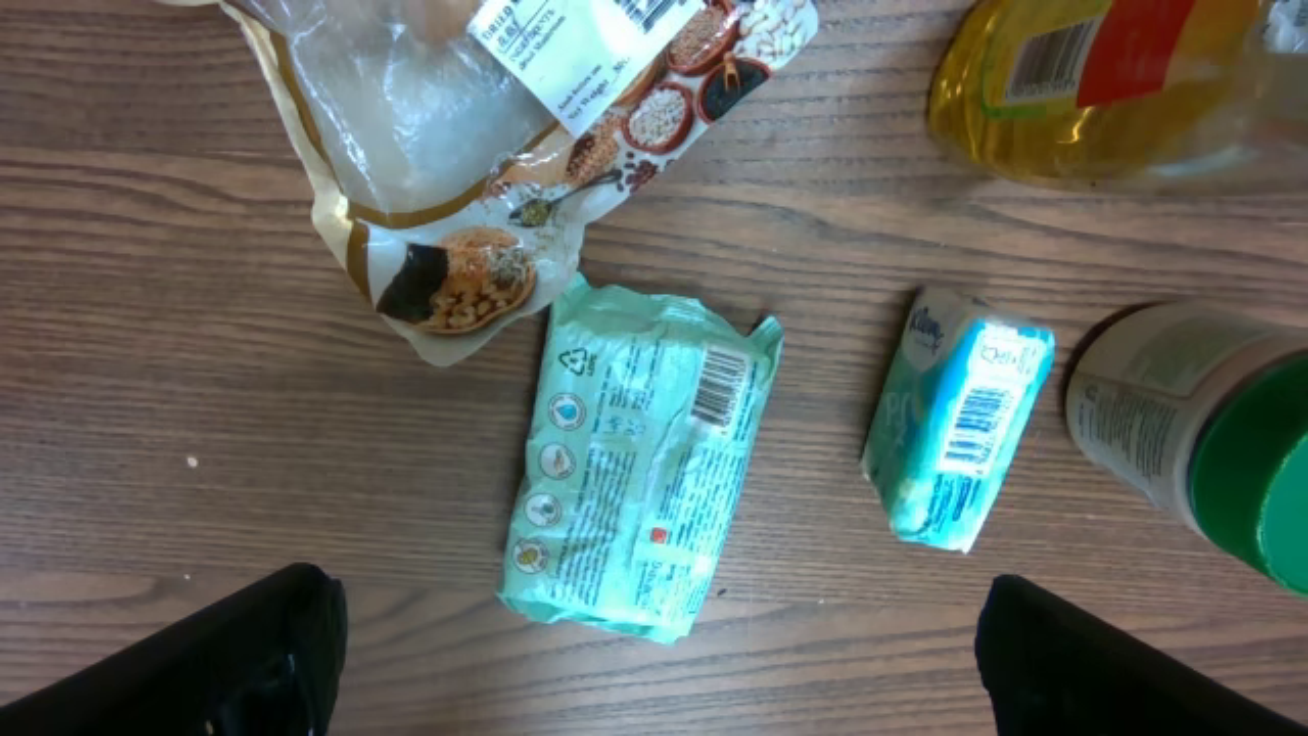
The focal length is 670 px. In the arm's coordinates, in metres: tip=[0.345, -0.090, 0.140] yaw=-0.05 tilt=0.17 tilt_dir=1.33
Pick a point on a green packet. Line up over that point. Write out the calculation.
Green packet: pixel (657, 381)
Where the gripper would land: (641, 362)
Gap right in the picture ≈ 0.005 m
Gap up in the picture ≈ -0.006 m
Picture right, in the arm's axes = (cos(yaw), sin(yaw)) = (cos(-0.05), sin(-0.05)) = (0.999, -0.050)
Picture up, in the arm's axes = (-sin(yaw), cos(yaw)) = (0.050, 0.999)
Move = gap right × picture right + gap up × picture up = 0.005 × (0.999, -0.050) + (-0.006) × (0.050, 0.999) = (0.005, -0.006) m
Goal = tip + move = (0.345, -0.090) + (0.005, -0.006) = (0.350, -0.096) m
Distance to move = √(0.005² + (-0.006)²) = 0.008 m
Lined up already (within 0.02 m)? 0.008 < 0.02, so yes
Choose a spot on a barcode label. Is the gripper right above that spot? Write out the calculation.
Barcode label: pixel (724, 375)
Where the gripper would land: (641, 362)
Gap right in the picture ≈ 0.027 m
Gap up in the picture ≈ -0.004 m
Picture right, in the arm's axes = (cos(yaw), sin(yaw)) = (cos(-0.05), sin(-0.05)) = (0.999, -0.050)
Picture up, in the arm's axes = (-sin(yaw), cos(yaw)) = (0.050, 0.999)
Move = gap right × picture right + gap up × picture up = 0.027 × (0.999, -0.050) + (-0.004) × (0.050, 0.999) = (0.027, -0.005) m
Goal = tip + move = (0.345, -0.090) + (0.027, -0.005) = (0.372, -0.095) m
Distance to move = √(0.027² + (-0.005)²) = 0.027 m
Lined up (within 0.02 m)? 0.027 ≥ 0.02, so no
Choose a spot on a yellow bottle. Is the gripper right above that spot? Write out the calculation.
Yellow bottle: pixel (1137, 95)
Where the gripper would land: (641, 362)
Gap right in the picture ≈ 0.094 m
Gap up in the picture ≈ 0.075 m
Picture right, in the arm's axes = (cos(yaw), sin(yaw)) = (cos(-0.05), sin(-0.05)) = (0.999, -0.050)
Picture up, in the arm's axes = (-sin(yaw), cos(yaw)) = (0.050, 0.999)
Move = gap right × picture right + gap up × picture up = 0.094 × (0.999, -0.050) + 0.075 × (0.050, 0.999) = (0.098, 0.070) m
Goal = tip + move = (0.345, -0.090) + (0.098, 0.070) = (0.443, -0.020) m
Distance to move = √(0.098² + 0.070²) = 0.120 m
Lined up (within 0.02 m)? 0.120 ≥ 0.02, so no
